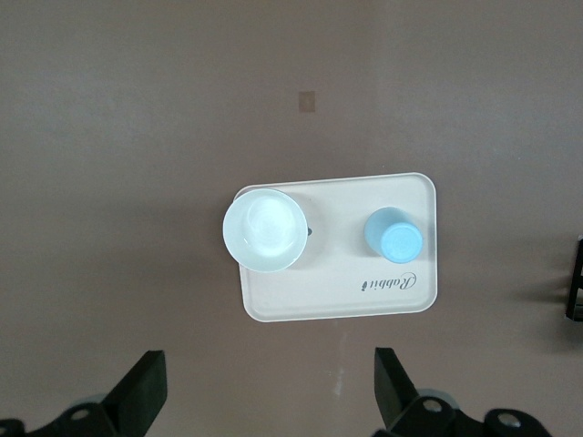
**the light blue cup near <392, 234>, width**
Approximately 0.063 metres.

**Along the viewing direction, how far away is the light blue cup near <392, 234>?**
Approximately 0.456 metres.

